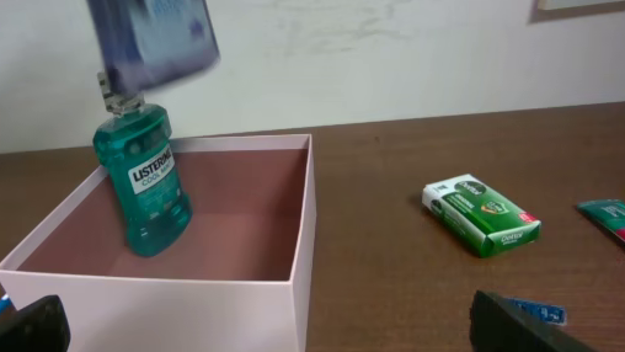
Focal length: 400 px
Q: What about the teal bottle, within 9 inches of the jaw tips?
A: No.
